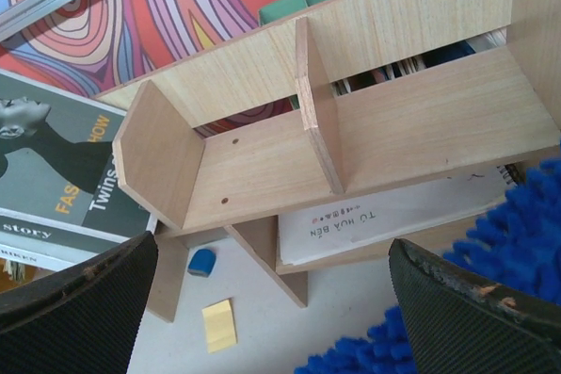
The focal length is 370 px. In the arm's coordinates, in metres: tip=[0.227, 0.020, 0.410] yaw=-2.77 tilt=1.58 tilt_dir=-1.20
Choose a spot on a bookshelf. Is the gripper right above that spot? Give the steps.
Bookshelf: at (496, 106)
Where the gripper would land: (352, 344)
Error right in the picture ≈ 0.152 m
Error up in the picture ≈ 0.203 m
Picture right, in the arm's axes = (cos(yaw), sin(yaw)) = (cos(-2.77), sin(-2.77)) = (-0.932, -0.363)
Picture up, in the arm's axes = (-sin(yaw), cos(yaw)) = (0.363, -0.932)
Move = error right × picture right + error up × picture up = 0.152 × (-0.932, -0.363) + 0.203 × (0.363, -0.932) = (-0.068, -0.244) m
New position = tip + move = (0.227, 0.020) + (-0.068, -0.244) = (0.159, -0.224) m
Length of the move = √((-0.068)² + (-0.244)²) = 0.253 m
Lined up (within 0.02 m)? 0.253 ≥ 0.02, so no
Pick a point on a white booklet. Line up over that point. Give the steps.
White booklet: at (320, 232)
Where the gripper would land: (352, 344)
Error right in the picture ≈ -0.056 m
Error up in the picture ≈ 0.196 m
Picture right, in the arm's axes = (cos(yaw), sin(yaw)) = (cos(-2.77), sin(-2.77)) = (-0.932, -0.363)
Picture up, in the arm's axes = (-sin(yaw), cos(yaw)) = (0.363, -0.932)
Move = error right × picture right + error up × picture up = -0.056 × (-0.932, -0.363) + 0.196 × (0.363, -0.932) = (0.123, -0.162) m
New position = tip + move = (0.227, 0.020) + (0.123, -0.162) = (0.350, -0.142) m
Length of the move = √(0.123² + (-0.162)²) = 0.203 m
Lined up already (within 0.02 m)? 0.203 ≥ 0.02, so no
